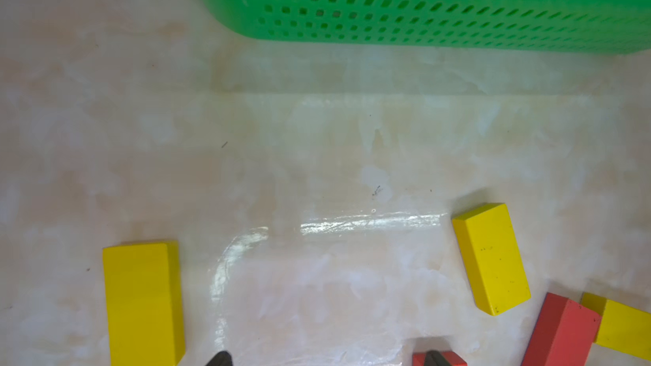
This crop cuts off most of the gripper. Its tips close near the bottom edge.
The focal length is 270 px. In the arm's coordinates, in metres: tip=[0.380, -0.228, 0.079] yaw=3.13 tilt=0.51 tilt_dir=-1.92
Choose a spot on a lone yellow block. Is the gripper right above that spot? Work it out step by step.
Lone yellow block: pixel (143, 309)
Where the gripper would land: (311, 303)
Error right in the image ≈ -0.086 m
Error up in the image ≈ 0.006 m (as if seen from straight overhead; perspective puts the point's pixel below the landing spot)
Image right, in the arm's axes = (cos(yaw), sin(yaw)) = (cos(3.13), sin(3.13)) = (-1.000, 0.012)
Image up, in the arm's axes = (-sin(yaw), cos(yaw)) = (-0.012, -1.000)
Move = error right · image right + error up · image up = -0.086 · (-1.000, 0.012) + 0.006 · (-0.012, -1.000) = (0.086, -0.007) m
Goal = tip + move = (0.380, -0.228) + (0.086, -0.007) = (0.466, -0.235) m
Length of the move = √(0.086² + (-0.007)²) = 0.086 m
Lined up (within 0.02 m)? 0.086 ≥ 0.02, so no
